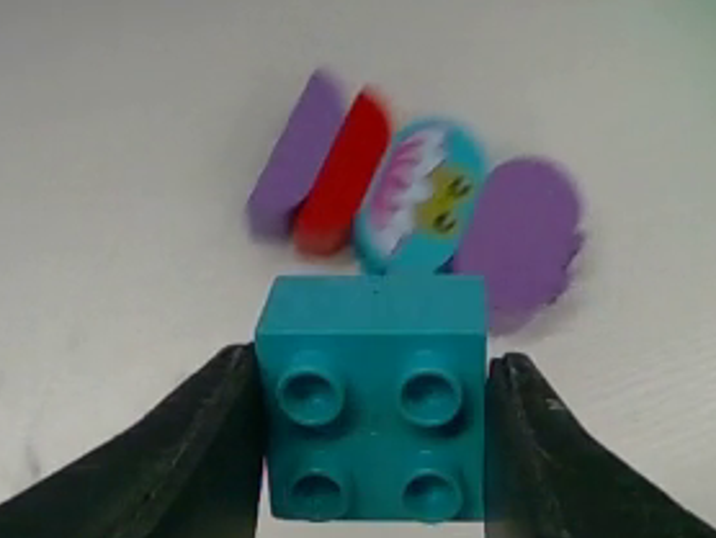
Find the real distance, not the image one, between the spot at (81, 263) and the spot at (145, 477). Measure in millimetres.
306 millimeters
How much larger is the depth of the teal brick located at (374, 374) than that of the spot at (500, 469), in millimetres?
24 millimeters
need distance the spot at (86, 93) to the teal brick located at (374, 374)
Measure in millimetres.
312 millimeters
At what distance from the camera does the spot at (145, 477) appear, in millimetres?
97 millimeters
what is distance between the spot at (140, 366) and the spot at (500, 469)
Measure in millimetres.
286 millimeters
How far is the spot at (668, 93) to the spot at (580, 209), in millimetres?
89 millimeters
